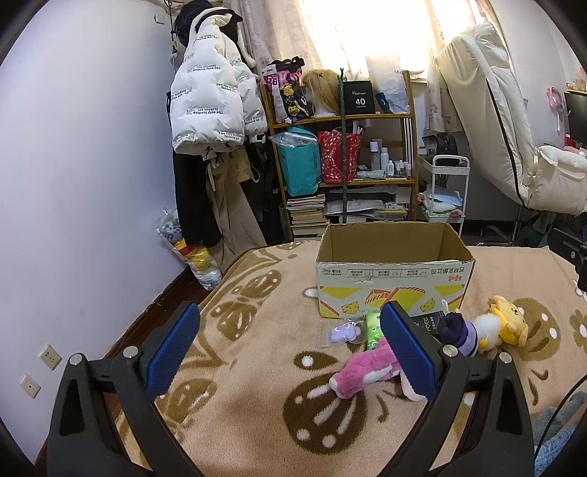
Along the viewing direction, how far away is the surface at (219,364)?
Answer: Estimated at 31.5 cm.
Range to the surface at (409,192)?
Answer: It's roughly 104.2 cm from the lens.
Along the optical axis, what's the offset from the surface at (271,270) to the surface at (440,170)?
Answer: The gap is 23.2 cm.
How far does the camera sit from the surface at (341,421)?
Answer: I'd estimate 20.6 cm.
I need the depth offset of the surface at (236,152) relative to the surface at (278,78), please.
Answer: Something like 22.6 cm.
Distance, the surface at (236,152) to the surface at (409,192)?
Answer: 90.3 cm or so.
